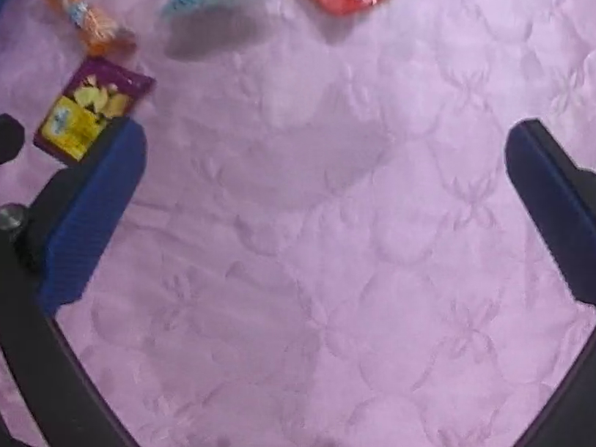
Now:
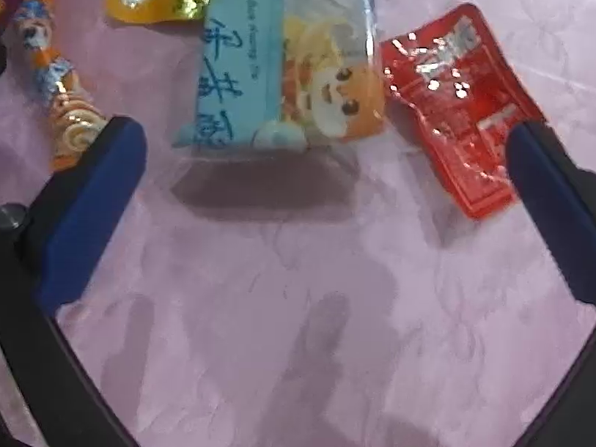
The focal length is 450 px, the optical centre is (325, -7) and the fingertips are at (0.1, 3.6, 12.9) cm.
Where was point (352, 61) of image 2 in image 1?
out of view
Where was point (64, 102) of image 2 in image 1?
[92, 18]
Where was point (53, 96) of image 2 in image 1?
[84, 15]
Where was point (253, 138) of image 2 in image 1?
out of view
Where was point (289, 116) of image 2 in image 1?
out of view
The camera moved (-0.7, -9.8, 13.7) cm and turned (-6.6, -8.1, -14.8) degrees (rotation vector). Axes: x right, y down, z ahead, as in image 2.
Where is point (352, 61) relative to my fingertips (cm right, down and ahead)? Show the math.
Same point in image 1: out of view, so can't triangulate
Depth ≈ 16.2 cm
Right of the camera = (x - centre x) × depth / focal length = (352 - 325) × 16.2 / 450 = 1.0 cm
Down from the camera = (y - centre y) × depth / focal length = (61 - (-7)) × 16.2 / 450 = 2.4 cm
Offset = (right, down, depth) - fingertips = (1.0, 2.4, 16.2) - (0.1, 3.6, 12.9) = (0.9, -1.2, 3.3) cm
Is that point where the fingertips would close? no
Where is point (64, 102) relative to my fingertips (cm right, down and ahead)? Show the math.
Same point in image 1: (92, 18)
Lens distortion: too large to triangulate
Depth ≈ 15.8 cm
Right of the camera ≈ -10.7 cm
Down from the camera ≈ 4.5 cm
Offset = (right, down, depth) - fingertips = (-10.7, 4.5, 15.8) - (0.1, 3.6, 12.9) = (-10.8, 0.9, 2.9) cm
Is that point where the fingertips would close? no
